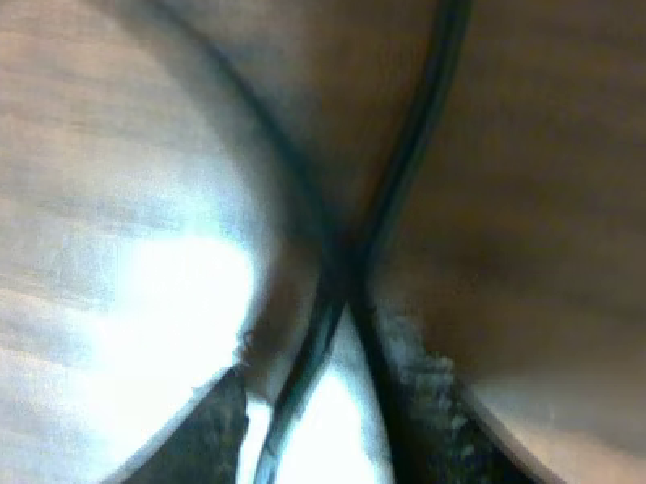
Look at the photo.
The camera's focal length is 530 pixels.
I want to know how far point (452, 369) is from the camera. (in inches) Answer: 3.8 in
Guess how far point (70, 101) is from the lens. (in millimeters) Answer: 88 mm
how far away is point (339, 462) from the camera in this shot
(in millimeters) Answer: 107 mm
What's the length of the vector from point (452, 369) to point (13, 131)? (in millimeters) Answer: 90 mm
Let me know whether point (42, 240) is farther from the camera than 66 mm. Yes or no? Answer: yes
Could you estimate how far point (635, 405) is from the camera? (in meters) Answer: 0.096 m
